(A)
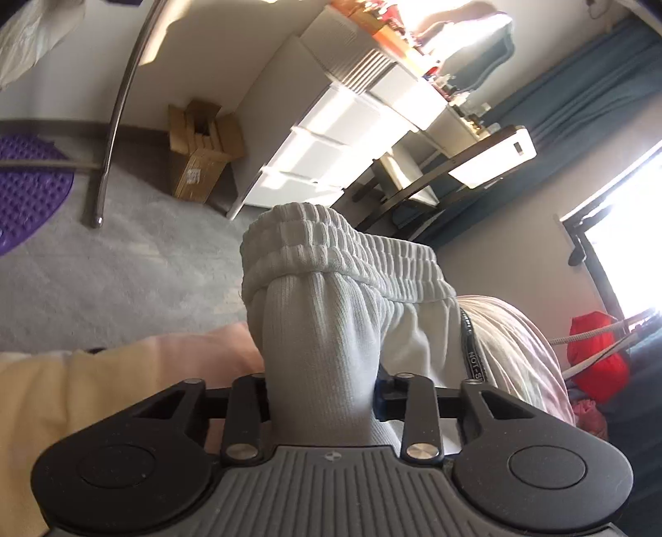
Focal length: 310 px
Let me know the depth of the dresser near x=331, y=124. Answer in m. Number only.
0.785
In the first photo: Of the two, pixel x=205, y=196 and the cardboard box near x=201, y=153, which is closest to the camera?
cardboard box near x=201, y=153
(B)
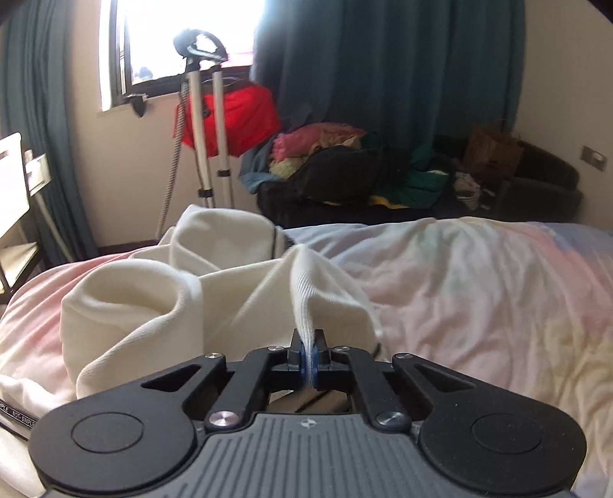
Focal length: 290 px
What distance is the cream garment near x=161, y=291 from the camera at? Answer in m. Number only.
0.157
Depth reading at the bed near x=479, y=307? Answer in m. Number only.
0.329
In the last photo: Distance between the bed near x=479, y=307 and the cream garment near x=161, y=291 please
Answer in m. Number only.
0.362
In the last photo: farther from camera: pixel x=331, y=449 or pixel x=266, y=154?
pixel x=266, y=154
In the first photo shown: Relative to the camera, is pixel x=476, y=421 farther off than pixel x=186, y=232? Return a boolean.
false
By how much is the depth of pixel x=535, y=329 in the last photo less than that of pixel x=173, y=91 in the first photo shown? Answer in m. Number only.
0.517
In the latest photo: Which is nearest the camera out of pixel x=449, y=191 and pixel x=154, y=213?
pixel x=449, y=191
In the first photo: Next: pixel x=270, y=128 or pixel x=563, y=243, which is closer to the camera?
pixel x=270, y=128
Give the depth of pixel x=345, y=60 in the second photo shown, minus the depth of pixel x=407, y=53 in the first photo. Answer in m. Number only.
0.407
